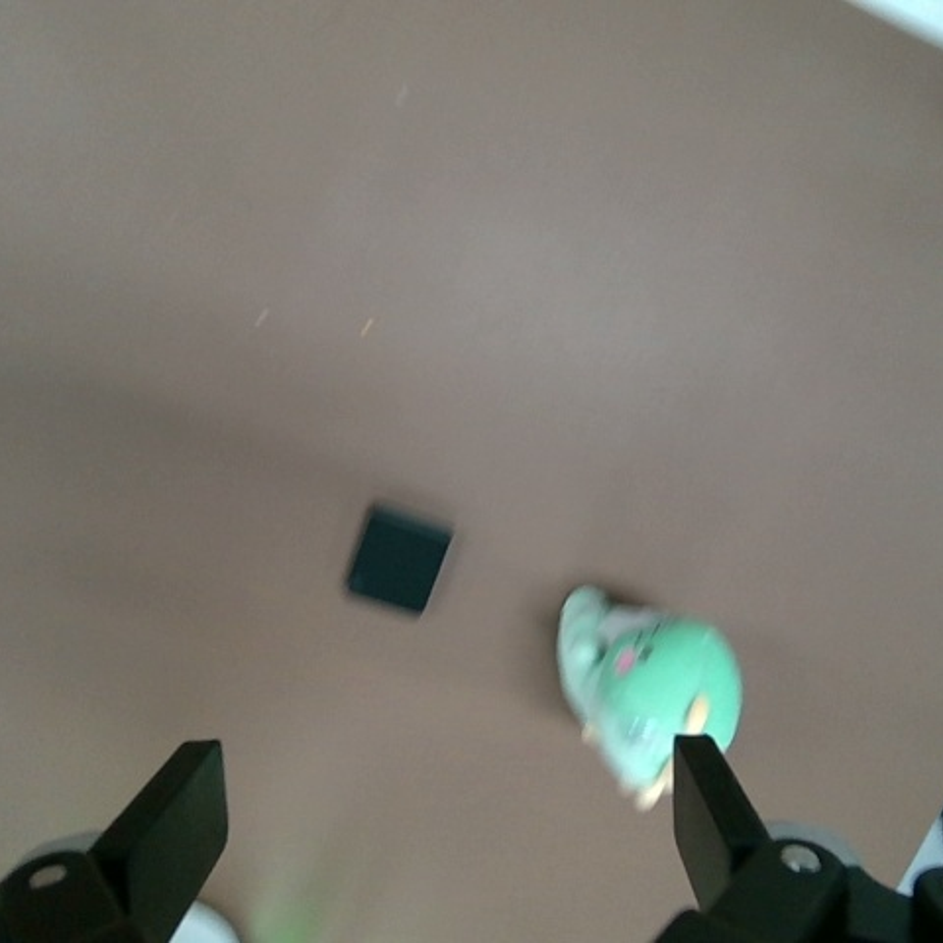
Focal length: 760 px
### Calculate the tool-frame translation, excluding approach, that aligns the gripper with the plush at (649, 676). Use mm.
Right: 117mm, down: 121mm

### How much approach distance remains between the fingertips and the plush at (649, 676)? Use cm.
34.9cm

